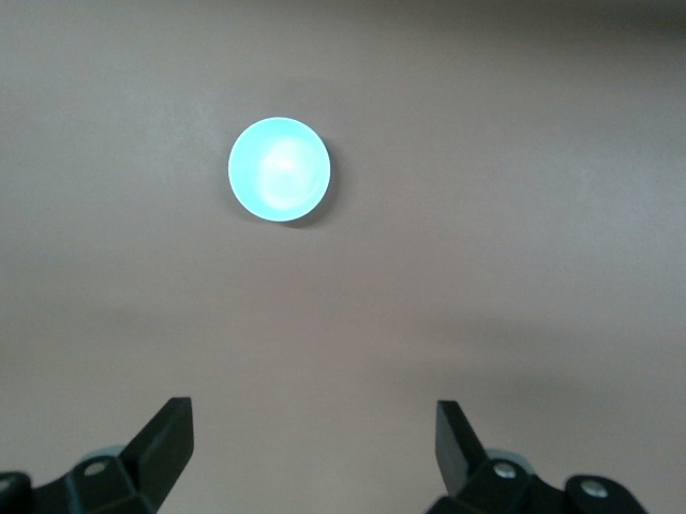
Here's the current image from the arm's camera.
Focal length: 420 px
### Quick one: depth of point (x=359, y=101)?
Approx. 0.514 m

### What is the distance between the camera and the blue bowl @ (x=278, y=169)?
Approx. 0.511 m

### Distance of the blue bowl @ (x=278, y=169) relative to point (x=281, y=390)?
Approx. 0.291 m

